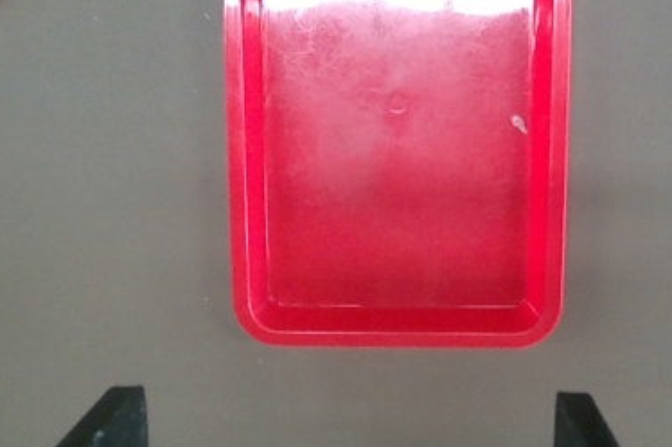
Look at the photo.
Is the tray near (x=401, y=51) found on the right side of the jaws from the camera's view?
Yes.
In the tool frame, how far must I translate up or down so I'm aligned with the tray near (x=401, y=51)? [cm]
9.5 up
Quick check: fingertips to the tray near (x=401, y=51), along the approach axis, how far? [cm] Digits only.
41.0
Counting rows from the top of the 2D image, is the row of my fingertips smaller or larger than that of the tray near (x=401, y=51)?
Larger.
